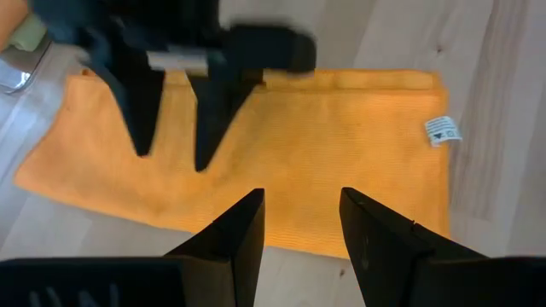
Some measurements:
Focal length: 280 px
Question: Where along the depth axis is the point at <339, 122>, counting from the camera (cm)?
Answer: 23.6

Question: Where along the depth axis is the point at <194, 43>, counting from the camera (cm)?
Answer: 17.2

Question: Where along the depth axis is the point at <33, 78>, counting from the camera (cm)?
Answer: 34.4

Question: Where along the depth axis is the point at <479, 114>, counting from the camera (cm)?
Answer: 21.5

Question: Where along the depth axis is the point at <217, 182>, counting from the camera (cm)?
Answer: 24.8

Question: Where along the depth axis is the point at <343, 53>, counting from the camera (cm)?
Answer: 25.5

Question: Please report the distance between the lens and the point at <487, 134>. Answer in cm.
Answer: 21.0

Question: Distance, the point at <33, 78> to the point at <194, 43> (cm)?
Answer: 30.7

